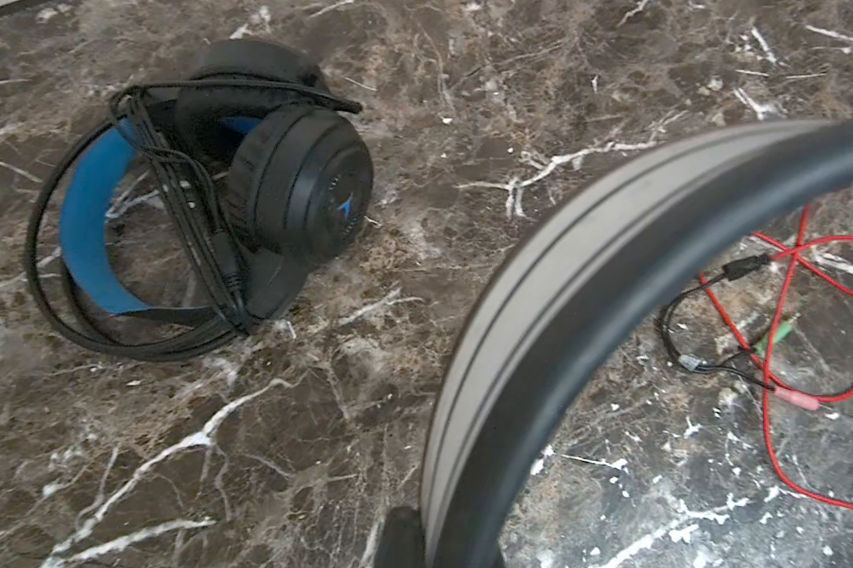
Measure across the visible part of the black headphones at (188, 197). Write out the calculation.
Actual size ≈ 16.2 cm
Opposite edges: (107, 118), (293, 299)
Apparent size = √((293 − 107)² + (299 − 118)²) = 260 px
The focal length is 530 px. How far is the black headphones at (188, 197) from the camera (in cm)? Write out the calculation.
Depth = focal length × actual size / apparent size = 530 × 16.2 / 260 = 33.0 cm
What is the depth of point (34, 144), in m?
0.397
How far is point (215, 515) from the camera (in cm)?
32.2
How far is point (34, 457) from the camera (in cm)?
32.5
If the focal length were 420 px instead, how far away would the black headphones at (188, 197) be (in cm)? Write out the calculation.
Depth = focal length × actual size / apparent size = 420 × 16.2 / 260 = 26.2 cm
